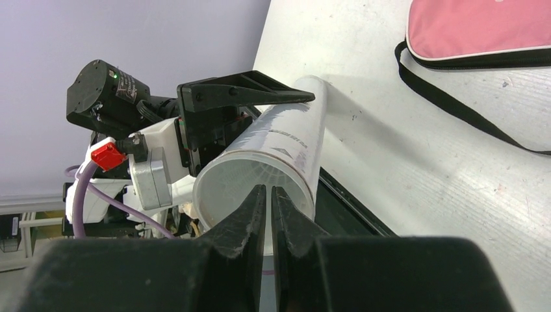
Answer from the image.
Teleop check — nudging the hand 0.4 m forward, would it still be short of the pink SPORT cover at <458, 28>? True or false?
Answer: False
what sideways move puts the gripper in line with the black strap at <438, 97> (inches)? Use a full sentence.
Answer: The arm's lateral step to align the jaws with the black strap at <438, 97> is 8.1 in to the right.
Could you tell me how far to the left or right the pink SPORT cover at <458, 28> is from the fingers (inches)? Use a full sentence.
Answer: The lateral offset of the pink SPORT cover at <458, 28> from the gripper fingertips is 8.3 in to the right.
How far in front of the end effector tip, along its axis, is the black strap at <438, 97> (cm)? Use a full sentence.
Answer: For the fingertips to be even with the black strap at <438, 97>, the arm must advance 19.1 cm.
